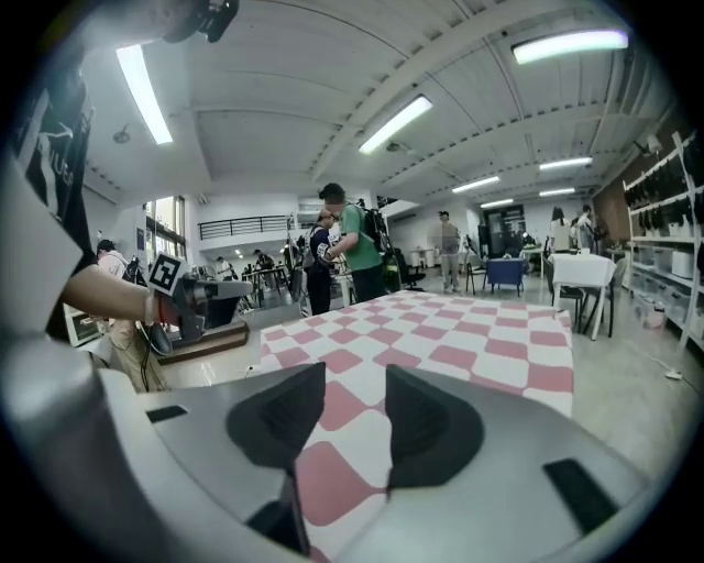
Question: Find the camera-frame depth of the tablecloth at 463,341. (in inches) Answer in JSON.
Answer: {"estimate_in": 12.6}

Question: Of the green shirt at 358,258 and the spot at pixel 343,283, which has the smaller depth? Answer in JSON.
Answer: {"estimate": "green shirt at 358,258"}

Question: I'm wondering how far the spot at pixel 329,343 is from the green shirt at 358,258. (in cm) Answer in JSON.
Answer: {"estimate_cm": 104.0}

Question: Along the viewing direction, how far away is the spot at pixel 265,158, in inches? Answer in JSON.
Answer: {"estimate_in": 90.3}

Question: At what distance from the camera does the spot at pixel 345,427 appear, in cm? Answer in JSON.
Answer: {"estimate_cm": 17.2}

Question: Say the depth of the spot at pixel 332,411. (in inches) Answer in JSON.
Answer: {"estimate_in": 7.9}

